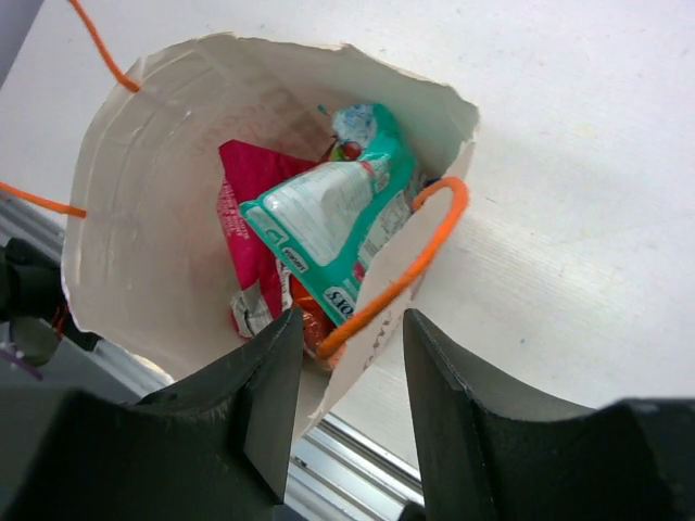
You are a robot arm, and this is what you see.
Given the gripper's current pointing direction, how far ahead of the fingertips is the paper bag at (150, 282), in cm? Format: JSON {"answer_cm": 9}
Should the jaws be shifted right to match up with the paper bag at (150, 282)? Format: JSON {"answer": false}
